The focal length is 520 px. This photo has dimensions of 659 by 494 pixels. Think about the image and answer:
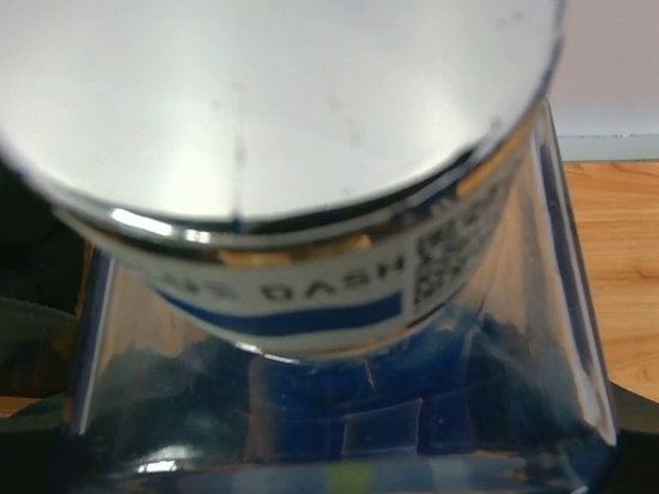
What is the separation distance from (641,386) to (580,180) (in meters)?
0.149

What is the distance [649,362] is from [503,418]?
0.311 m

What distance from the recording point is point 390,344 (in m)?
0.066

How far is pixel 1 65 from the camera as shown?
5.1 cm

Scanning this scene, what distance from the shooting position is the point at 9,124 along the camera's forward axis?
0.049 meters

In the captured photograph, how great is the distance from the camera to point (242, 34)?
49 millimetres

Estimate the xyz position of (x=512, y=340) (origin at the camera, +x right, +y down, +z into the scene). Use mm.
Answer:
(25, 13, 69)

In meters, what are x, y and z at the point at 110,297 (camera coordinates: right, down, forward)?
(-0.031, 0.007, 0.077)

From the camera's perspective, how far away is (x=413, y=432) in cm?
6.3

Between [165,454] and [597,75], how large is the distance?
13.85 inches

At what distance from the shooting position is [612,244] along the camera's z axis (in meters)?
0.340

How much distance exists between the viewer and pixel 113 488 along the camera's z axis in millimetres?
70

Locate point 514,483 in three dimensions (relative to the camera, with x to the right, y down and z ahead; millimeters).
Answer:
(23, 30, 62)

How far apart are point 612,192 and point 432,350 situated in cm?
34.9

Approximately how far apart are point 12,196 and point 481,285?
324 millimetres

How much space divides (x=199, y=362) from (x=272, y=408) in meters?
0.012

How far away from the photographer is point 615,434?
5.8 centimetres

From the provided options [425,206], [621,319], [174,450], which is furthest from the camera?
[621,319]

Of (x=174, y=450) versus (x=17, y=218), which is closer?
(x=174, y=450)

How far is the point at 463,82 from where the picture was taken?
4.5cm

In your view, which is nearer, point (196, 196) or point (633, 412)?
point (196, 196)

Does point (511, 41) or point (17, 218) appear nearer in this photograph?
point (511, 41)

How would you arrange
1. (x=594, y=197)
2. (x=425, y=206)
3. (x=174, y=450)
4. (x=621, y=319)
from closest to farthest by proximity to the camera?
1. (x=425, y=206)
2. (x=174, y=450)
3. (x=621, y=319)
4. (x=594, y=197)
